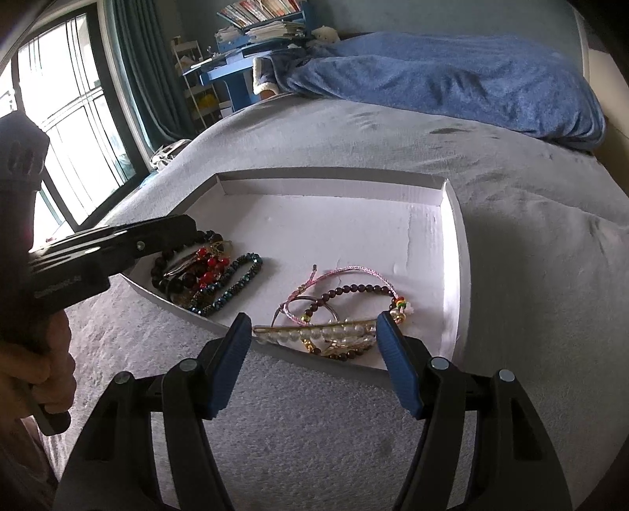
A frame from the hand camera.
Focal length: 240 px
[INFO] depth of the spot at (436, 158): 32.2 cm.
[INFO] deeper of the spot at (266, 230) and the spot at (194, 84): The spot at (194, 84).
[INFO] distance the spot at (140, 302) to the spot at (434, 332): 27.2 cm.
[INFO] estimated depth of the spot at (295, 378): 13.8 cm.
[INFO] closer one (the spot at (434, 332), the spot at (499, 124)): The spot at (434, 332).
[INFO] 3D distance between the spot at (436, 158) and the spot at (295, 378): 36.0 cm.
[INFO] the spot at (140, 302) depth value: 20.6 cm.
[INFO] the spot at (499, 124)–the spot at (266, 230) distance: 76.9 cm.
